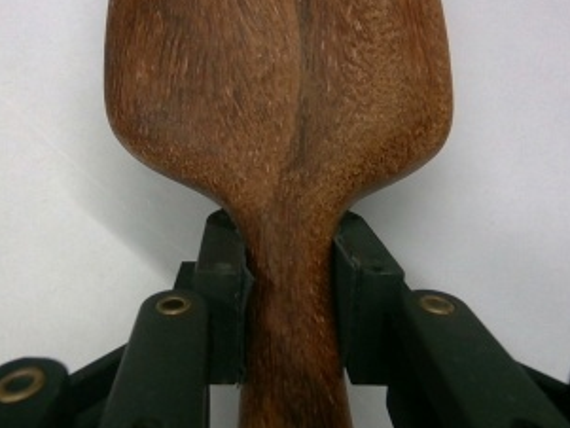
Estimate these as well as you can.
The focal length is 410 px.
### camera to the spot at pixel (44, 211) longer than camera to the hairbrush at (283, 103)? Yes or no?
Yes.

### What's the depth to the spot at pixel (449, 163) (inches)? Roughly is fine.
Maybe 5 inches.

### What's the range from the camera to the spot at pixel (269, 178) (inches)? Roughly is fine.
Looks like 3 inches.

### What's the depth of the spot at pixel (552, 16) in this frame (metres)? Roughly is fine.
Roughly 0.15 metres from the viewpoint.

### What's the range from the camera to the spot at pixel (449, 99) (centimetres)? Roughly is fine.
That's 8 centimetres.

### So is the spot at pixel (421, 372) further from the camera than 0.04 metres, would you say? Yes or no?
Yes.

